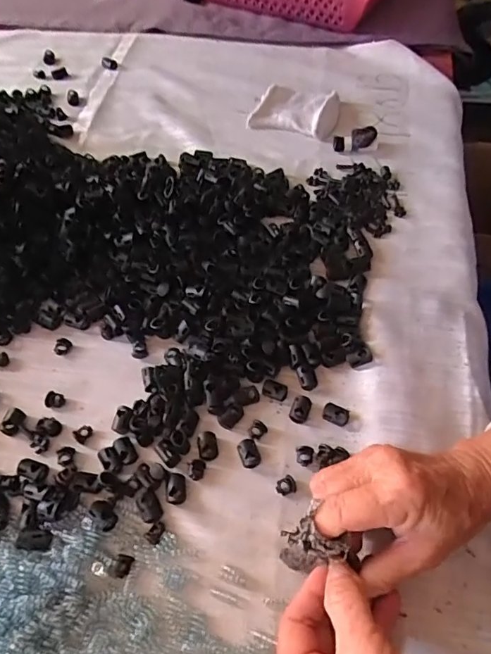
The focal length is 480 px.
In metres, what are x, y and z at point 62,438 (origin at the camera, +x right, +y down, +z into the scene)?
(-0.137, 0.084, 0.365)

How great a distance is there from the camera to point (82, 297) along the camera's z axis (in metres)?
0.43

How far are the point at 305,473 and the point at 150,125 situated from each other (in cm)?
43.2

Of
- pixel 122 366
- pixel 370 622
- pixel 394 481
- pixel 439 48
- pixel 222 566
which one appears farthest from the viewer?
pixel 439 48

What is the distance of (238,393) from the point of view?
37.2cm

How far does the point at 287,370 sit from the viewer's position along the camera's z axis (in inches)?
15.39

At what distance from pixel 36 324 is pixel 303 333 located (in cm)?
23.0

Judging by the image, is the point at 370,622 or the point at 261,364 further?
the point at 261,364

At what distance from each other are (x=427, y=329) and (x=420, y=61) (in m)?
0.32

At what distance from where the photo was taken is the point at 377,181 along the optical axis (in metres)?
0.48

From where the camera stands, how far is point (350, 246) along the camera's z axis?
0.44 m

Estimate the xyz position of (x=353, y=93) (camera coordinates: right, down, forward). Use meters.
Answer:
(0.125, -0.266, 0.558)

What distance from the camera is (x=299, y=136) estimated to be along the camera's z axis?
530 millimetres

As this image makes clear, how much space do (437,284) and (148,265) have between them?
0.25 metres

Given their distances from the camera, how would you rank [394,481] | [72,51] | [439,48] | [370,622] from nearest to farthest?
[370,622], [394,481], [439,48], [72,51]

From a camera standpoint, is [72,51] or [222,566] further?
[72,51]

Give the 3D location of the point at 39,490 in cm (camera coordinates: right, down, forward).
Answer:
(-14.1, 11.3, 33.3)

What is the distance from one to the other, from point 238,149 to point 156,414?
0.31 metres

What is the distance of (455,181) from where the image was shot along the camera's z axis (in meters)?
0.46

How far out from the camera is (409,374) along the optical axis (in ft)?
1.22

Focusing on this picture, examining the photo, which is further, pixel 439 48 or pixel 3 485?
pixel 439 48

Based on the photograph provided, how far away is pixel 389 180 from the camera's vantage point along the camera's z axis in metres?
0.48

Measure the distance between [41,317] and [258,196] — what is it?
0.23 metres
